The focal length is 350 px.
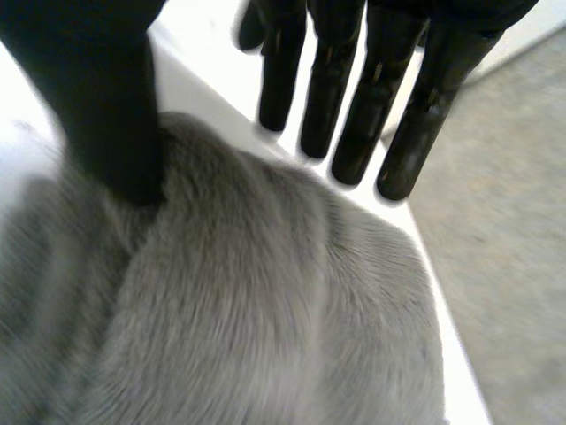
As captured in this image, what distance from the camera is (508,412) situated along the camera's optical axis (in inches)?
20.91

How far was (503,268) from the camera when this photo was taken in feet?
2.016

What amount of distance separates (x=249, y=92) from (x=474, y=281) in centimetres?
53.5

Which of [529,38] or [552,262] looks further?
[529,38]

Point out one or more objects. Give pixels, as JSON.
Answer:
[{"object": "towel", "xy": [264, 328]}]

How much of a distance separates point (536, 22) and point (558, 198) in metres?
0.403

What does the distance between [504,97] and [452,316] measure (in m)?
0.478

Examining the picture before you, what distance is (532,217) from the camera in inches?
24.26

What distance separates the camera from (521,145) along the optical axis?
0.679 meters

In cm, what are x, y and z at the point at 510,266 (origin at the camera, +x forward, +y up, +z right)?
(60.9, -9.9, 40.7)

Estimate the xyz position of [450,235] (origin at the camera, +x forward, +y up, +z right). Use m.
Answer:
(0.700, -0.053, 0.344)

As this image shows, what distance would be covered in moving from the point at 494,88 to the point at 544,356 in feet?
1.815

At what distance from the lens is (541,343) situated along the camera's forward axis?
53.8cm

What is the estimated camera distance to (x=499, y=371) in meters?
0.560

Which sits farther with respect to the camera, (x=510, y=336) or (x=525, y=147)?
(x=525, y=147)

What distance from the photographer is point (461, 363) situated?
0.549 meters

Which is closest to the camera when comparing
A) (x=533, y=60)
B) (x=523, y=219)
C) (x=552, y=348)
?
(x=552, y=348)

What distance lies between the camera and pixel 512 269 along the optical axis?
0.605m
